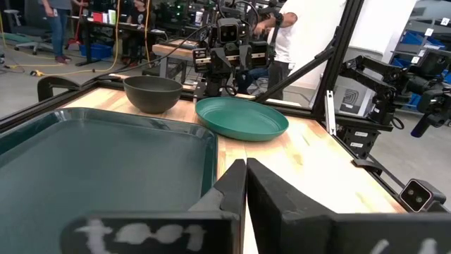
Is the tray seen at 91,159 leftwards compared to the claw? Answer yes or no. -> yes
What is the depth value of the tray seen at 91,159? Measure in meters. -> 0.373 m
